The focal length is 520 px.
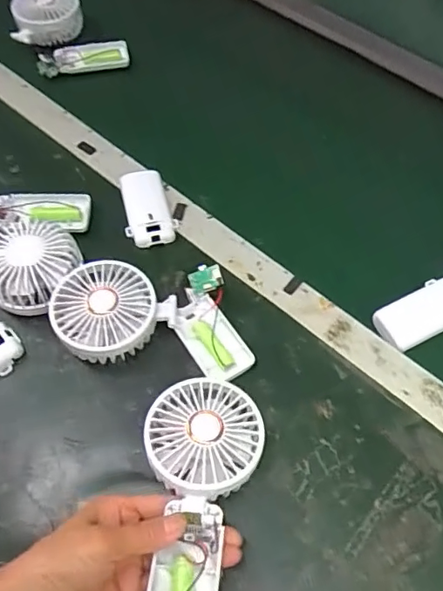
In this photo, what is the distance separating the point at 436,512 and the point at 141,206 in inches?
15.42

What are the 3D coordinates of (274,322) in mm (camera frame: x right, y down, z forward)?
(49, 25, 481)

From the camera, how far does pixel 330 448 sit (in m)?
0.424

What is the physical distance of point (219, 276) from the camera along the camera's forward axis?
481mm

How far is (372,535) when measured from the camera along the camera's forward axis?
0.389m

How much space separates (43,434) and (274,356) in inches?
8.06

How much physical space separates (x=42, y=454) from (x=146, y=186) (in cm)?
28.7

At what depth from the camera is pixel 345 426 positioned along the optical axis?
1.421ft

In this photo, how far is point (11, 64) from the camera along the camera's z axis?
2.295 ft

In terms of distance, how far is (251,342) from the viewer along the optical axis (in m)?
0.466

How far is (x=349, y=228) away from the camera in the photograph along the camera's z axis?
95.6 centimetres

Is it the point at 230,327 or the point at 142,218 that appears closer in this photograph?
the point at 230,327

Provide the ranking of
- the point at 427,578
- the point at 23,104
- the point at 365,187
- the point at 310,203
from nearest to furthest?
the point at 427,578 < the point at 23,104 < the point at 365,187 < the point at 310,203

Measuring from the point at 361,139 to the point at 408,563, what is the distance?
2.343ft

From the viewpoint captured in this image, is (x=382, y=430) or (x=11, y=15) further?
(x=11, y=15)

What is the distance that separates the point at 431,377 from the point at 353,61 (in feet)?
1.943

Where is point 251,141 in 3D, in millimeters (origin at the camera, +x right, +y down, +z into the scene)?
(64, -327, 1095)

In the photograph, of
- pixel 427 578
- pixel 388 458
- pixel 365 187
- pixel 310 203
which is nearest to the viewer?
pixel 427 578

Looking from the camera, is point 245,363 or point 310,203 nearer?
point 245,363

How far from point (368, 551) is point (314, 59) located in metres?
0.787

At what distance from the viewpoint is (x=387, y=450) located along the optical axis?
42.4 centimetres

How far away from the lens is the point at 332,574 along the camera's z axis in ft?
1.230

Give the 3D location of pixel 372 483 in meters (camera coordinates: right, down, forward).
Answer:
(0.121, 0.150, 0.410)
